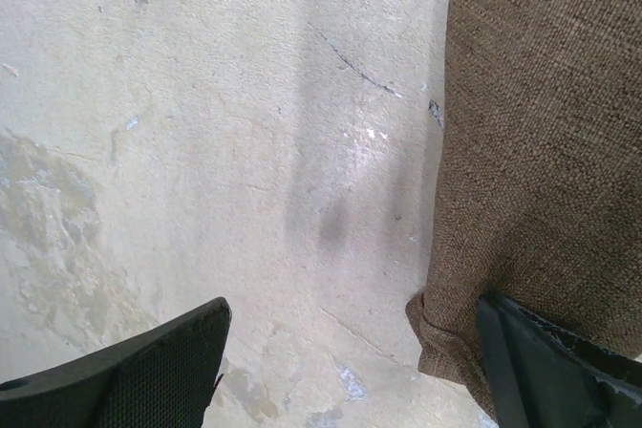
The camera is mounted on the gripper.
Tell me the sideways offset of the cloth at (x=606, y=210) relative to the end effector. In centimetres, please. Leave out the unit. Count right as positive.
7.3
